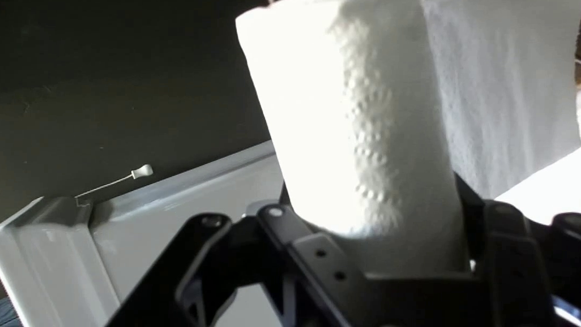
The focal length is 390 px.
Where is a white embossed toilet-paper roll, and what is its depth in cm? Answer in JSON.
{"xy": [335, 45], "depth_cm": 11.1}
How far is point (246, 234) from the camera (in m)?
0.120
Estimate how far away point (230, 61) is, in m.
0.600
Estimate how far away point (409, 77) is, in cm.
11.6
